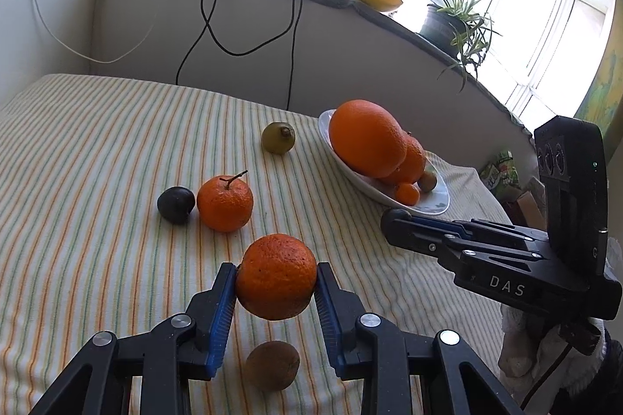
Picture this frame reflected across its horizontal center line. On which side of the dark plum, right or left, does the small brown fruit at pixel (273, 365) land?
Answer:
right
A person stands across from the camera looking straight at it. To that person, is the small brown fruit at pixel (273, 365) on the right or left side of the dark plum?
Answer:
left
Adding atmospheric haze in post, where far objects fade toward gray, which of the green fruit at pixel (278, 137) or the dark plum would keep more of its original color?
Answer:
the dark plum
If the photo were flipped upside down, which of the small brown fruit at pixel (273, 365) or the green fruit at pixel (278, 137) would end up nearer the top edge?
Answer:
the small brown fruit
